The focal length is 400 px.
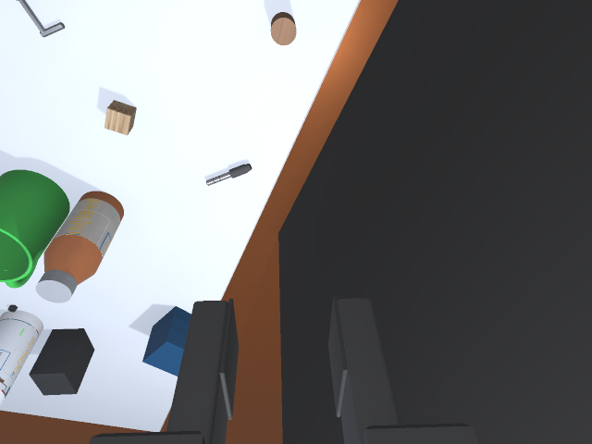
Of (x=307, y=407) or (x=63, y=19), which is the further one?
(x=307, y=407)

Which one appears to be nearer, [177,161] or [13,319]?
[177,161]

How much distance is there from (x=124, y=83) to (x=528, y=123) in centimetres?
45.9

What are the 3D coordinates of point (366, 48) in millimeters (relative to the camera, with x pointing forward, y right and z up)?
(1094, 193, 474)

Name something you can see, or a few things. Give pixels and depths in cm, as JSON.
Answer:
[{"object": "cube", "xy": [167, 341], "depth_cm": 52.3}, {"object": "plug", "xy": [230, 174], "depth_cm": 43.2}, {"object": "cylinder", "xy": [283, 29], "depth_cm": 33.3}, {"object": "nut", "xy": [12, 308], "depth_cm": 55.0}, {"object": "bottle", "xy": [80, 245], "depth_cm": 38.1}, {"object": "mug", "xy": [27, 222], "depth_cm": 38.6}]

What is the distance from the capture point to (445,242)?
56.9cm

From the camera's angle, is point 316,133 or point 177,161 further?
point 316,133

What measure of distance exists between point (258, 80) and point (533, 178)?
32.7 centimetres

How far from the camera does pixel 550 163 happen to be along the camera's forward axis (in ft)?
1.446

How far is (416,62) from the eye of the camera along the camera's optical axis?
822 millimetres

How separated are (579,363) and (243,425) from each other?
2.329 metres

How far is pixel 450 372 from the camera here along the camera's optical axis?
0.489 m

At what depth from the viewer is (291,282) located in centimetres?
116.1

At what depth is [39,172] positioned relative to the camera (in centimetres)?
43.0

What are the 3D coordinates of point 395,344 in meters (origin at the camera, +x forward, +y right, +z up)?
(0.609, 0.151, -0.186)

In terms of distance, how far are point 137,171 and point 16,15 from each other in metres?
0.167

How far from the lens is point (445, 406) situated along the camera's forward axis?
48.0cm

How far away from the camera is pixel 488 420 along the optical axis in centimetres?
41.9
